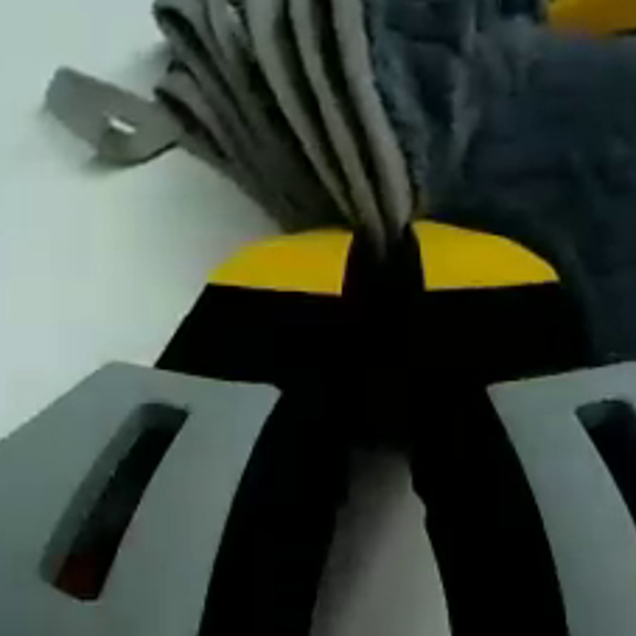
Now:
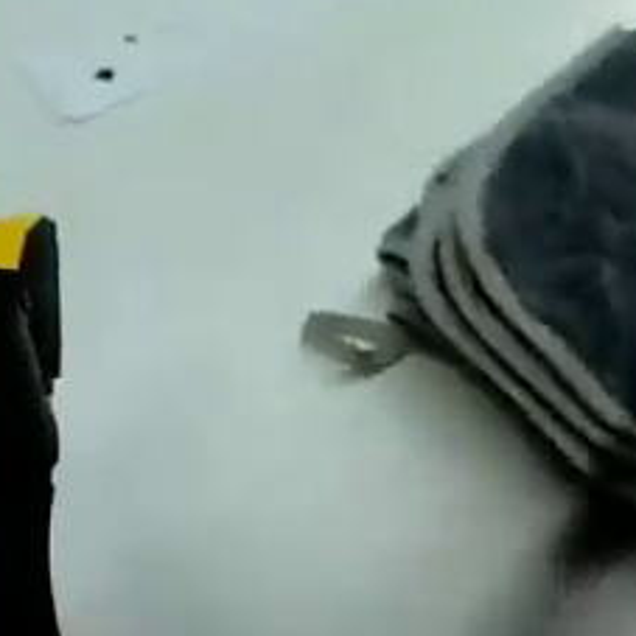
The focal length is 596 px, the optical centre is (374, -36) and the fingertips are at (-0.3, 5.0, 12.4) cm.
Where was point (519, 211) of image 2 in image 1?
out of view
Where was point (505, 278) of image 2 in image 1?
[364, 27]
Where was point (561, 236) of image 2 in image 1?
[422, 14]
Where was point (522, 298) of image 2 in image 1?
[372, 58]
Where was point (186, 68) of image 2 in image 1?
out of view
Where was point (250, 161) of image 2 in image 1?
out of view
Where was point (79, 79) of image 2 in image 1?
out of view
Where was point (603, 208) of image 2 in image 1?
[471, 4]
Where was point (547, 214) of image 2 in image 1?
out of view
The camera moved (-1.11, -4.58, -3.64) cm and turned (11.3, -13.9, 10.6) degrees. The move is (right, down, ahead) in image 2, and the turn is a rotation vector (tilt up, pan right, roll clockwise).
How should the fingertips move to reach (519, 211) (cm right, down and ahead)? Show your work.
In image 1: out of view, so can't triangulate
Estimated depth ~ 17.1 cm
Right of the camera ~ 4.5 cm
Down from the camera ~ 7.7 cm
Offset = (right, down, depth) - fingertips = (4.5, 7.7, 17.1) - (-0.3, 5.0, 12.4) = (4.8, 2.7, 4.7) cm
Between the fingers? no
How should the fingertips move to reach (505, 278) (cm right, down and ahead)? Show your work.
In image 1: (364, 27)
Lens distortion: too large to triangulate
Estimated depth ~ 15.0 cm
Right of the camera ~ 3.7 cm
Down from the camera ~ 9.0 cm
Offset = (right, down, depth) - fingertips = (3.7, 9.0, 15.0) - (-0.3, 5.0, 12.4) = (4.0, 4.0, 2.6) cm
Between the fingers? no
